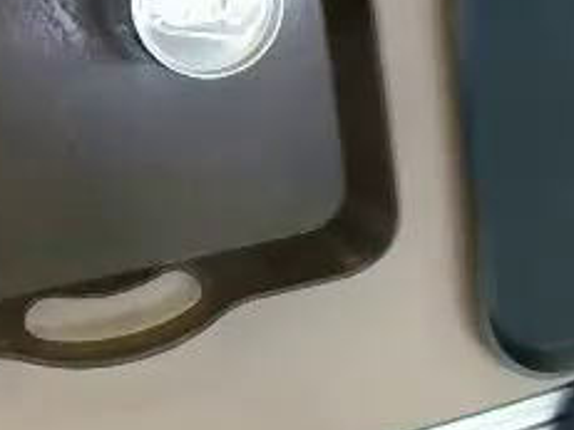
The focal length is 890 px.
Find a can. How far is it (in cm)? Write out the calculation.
Position in the image: (207, 1)
Opposite edges: (130, 1), (284, 1)
Size in pixels = 284 − 130 = 154 px
True size ≈ 5.2 cm
Distance = focal length × true size / size in pixels = 890 × 5.2 / 154 = 30.1 cm
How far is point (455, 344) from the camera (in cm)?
49.0
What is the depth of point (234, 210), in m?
0.433
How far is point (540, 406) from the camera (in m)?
0.700
